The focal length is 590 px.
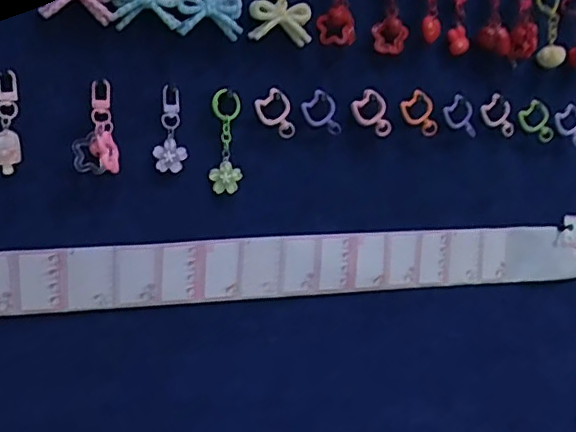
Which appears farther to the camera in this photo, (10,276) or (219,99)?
(219,99)

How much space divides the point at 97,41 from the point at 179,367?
24.9cm

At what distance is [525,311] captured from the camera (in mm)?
569

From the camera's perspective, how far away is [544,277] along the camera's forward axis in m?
0.57

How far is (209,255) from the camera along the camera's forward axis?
1.481 ft

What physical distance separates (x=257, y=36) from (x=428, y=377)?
0.34 meters

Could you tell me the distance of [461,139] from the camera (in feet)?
1.71

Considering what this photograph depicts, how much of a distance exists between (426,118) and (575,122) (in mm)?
155

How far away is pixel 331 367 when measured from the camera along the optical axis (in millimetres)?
510

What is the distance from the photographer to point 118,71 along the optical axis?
41.9cm

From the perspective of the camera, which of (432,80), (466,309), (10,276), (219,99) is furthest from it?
(466,309)

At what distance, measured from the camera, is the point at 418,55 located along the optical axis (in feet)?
1.61

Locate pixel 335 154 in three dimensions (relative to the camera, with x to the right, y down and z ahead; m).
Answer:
(0.039, -0.051, 0.487)

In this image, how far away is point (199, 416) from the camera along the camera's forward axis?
46.9cm

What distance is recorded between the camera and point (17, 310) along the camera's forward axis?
1.363ft

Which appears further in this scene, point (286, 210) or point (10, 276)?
point (286, 210)

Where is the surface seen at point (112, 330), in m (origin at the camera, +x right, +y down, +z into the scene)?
(-0.130, 0.085, 0.439)

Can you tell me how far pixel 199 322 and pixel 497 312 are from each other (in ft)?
0.95

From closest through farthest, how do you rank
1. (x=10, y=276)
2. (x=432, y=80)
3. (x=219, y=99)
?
(x=10, y=276), (x=219, y=99), (x=432, y=80)

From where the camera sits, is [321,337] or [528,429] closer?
[321,337]

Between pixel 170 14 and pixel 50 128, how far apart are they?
117 millimetres

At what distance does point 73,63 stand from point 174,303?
0.616 ft

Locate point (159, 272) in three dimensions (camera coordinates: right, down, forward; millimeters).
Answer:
(-96, 42, 440)
